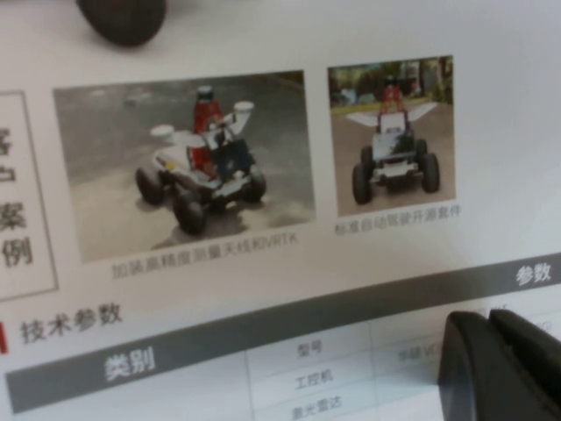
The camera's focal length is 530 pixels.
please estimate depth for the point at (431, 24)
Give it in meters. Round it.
Along the camera's viewing axis, the point at (431, 24) is 0.10m out.
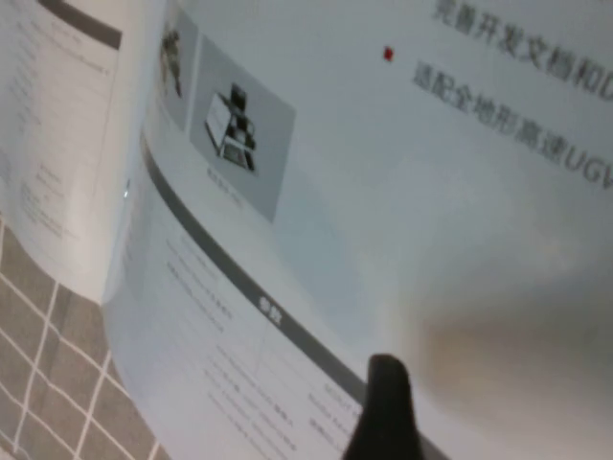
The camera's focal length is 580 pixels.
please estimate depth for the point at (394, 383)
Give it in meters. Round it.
Along the camera's viewing axis, the point at (394, 383) is 0.10m out.
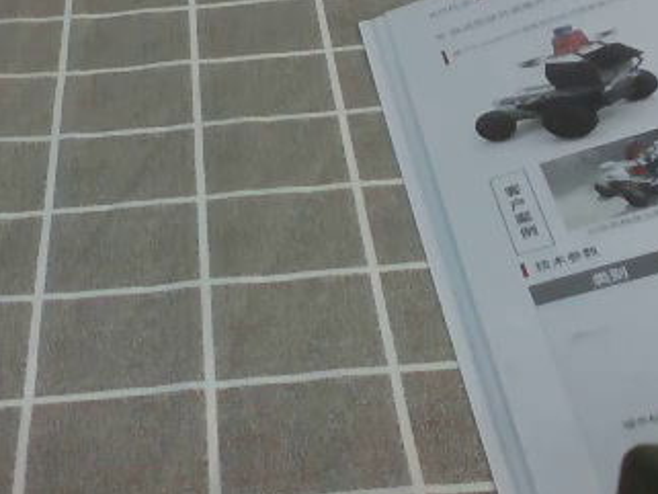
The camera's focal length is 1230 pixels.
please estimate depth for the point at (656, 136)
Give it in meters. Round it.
Along the camera's viewing axis, the point at (656, 136) is 0.40m out.
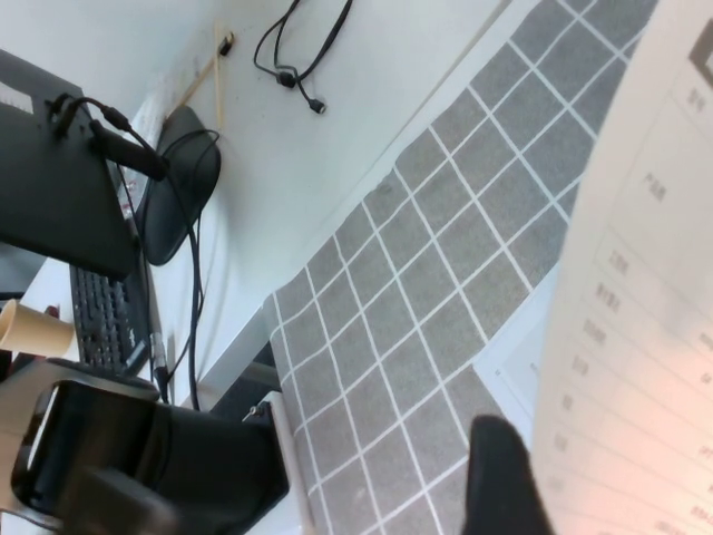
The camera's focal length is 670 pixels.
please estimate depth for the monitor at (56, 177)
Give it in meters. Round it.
Along the camera's viewing axis, the monitor at (56, 177) is 0.69m out.
